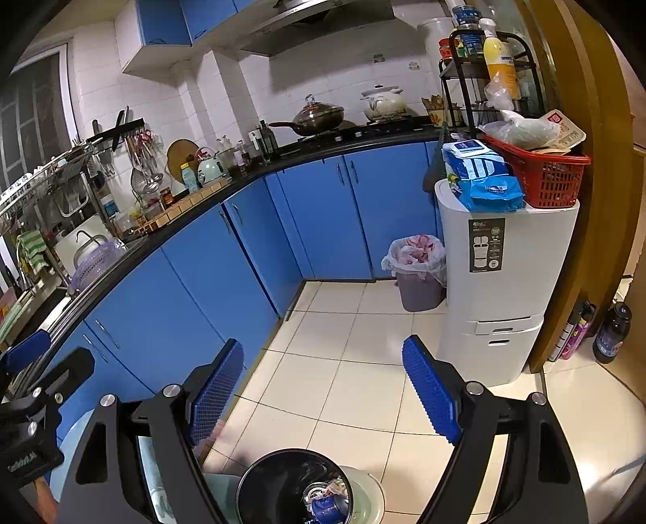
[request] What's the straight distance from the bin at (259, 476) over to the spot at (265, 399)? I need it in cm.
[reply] 65.9 cm
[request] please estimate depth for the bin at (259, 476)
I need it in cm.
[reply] 36.2 cm
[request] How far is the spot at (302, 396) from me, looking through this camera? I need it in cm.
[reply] 95.9 cm
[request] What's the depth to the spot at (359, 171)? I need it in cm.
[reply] 106.4 cm
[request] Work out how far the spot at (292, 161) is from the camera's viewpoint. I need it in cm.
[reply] 114.4 cm
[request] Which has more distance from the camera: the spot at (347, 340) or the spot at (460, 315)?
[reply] The spot at (347, 340)
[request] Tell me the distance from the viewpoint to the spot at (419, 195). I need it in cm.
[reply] 104.4 cm
